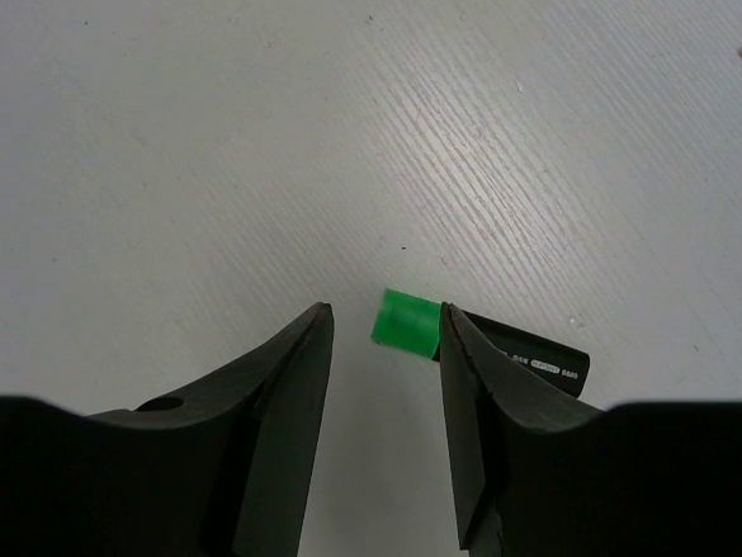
How distant is the green-capped marker at (x=407, y=322) from the gripper fingertips?
Answer: 88 mm
